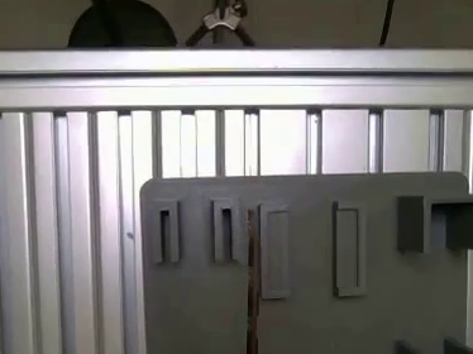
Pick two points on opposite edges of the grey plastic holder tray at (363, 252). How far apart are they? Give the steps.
True size ≈ 20.5 cm
Edge pixels: (146, 308), (464, 308)
Size in pixels = 464 − 146 = 318 px
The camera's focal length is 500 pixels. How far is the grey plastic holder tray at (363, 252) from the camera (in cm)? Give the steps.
Distance = focal length × true size ÷ size in pixels = 500 × 20.5 ÷ 318 = 32.2 cm
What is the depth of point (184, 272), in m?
0.311
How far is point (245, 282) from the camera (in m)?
0.314
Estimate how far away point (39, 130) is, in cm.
31.0
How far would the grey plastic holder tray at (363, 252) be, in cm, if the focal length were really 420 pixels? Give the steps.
Distance = focal length × true size ÷ size in pixels = 420 × 20.5 ÷ 318 = 27.1 cm
